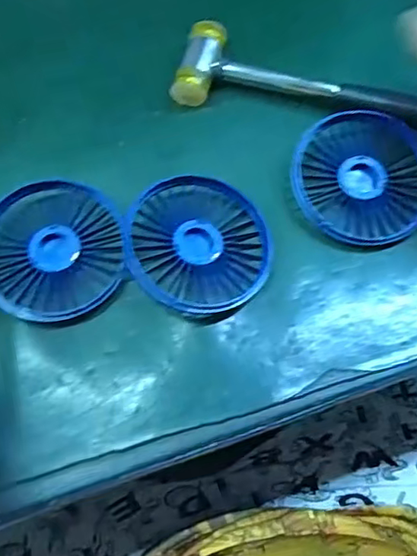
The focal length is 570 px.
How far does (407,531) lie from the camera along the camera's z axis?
456 mm

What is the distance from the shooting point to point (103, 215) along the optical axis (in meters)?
0.35

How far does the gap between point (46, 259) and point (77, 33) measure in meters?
0.18

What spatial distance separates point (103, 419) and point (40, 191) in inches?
5.74

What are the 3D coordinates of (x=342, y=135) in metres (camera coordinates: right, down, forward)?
(0.087, -0.093, 0.365)

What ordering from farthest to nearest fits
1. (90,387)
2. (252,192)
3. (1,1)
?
1. (1,1)
2. (252,192)
3. (90,387)

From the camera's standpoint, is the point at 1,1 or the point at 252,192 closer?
the point at 252,192

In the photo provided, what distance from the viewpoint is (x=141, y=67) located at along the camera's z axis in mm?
396

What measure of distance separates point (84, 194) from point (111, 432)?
0.477 ft

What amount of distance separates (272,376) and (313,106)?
0.19 meters

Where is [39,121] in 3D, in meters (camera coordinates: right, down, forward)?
(-0.115, -0.107, 0.380)

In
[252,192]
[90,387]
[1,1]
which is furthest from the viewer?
[1,1]

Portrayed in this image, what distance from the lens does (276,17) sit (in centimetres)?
41.8

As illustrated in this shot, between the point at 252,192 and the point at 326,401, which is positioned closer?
the point at 326,401

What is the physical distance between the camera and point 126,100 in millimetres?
388

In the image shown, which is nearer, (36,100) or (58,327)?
(58,327)

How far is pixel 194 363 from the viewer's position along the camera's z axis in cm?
32.4

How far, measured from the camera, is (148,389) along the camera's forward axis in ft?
1.05

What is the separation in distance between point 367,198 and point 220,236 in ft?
0.32

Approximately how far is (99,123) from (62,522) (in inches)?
12.83

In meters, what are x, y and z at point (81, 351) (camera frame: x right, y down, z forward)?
(-0.074, 0.042, 0.329)

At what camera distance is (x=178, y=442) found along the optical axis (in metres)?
0.31

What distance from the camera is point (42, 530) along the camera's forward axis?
47.3cm
